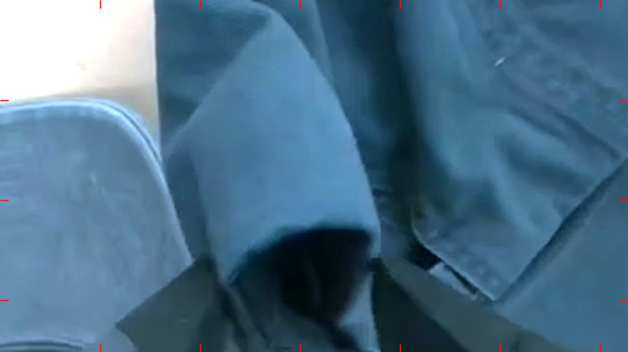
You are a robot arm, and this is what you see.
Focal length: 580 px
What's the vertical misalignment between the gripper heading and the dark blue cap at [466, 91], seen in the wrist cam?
Up 0.9 inches.
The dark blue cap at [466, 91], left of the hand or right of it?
Right.
